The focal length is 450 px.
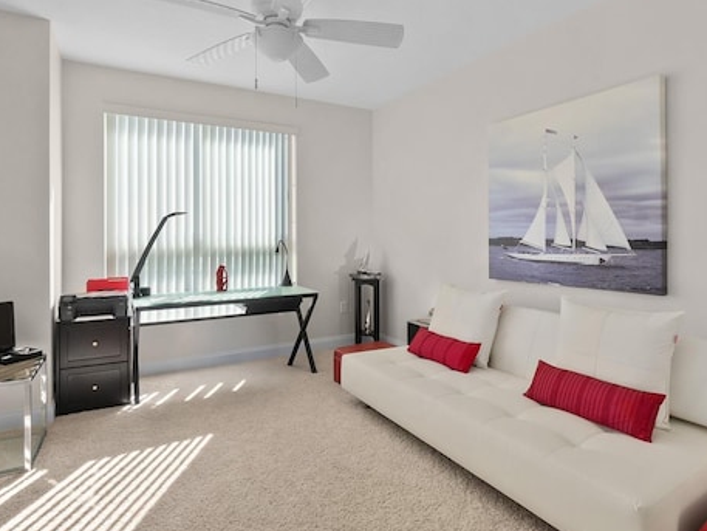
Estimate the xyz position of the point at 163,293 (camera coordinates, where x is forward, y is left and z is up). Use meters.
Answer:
(4.03, 1.68, -0.24)

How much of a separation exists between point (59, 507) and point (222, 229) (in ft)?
8.54

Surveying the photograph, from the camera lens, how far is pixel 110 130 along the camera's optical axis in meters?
3.77

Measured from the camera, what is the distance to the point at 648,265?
2.50 meters

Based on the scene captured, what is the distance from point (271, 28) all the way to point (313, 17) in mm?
702

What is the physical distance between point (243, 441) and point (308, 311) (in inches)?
65.6

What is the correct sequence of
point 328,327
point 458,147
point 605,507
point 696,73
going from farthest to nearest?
point 328,327
point 458,147
point 696,73
point 605,507

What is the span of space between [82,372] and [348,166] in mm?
3089

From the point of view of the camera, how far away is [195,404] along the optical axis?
334cm

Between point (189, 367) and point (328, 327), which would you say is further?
point (328, 327)

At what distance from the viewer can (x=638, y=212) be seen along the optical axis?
252 centimetres

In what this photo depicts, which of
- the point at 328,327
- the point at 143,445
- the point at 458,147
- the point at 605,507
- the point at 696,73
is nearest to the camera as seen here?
the point at 605,507

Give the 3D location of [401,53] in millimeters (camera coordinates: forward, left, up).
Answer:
(3398, -368, 1632)

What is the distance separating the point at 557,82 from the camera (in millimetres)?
2939

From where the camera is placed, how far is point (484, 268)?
359 cm

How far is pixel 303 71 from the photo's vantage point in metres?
2.75

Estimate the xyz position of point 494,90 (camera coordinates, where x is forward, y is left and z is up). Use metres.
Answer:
(3.40, -1.08, 1.34)

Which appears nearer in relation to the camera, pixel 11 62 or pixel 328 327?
pixel 11 62

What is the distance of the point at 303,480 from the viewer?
234 cm

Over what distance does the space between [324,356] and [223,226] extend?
1.60m

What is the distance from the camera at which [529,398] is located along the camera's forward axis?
246 centimetres

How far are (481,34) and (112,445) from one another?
3.54 meters
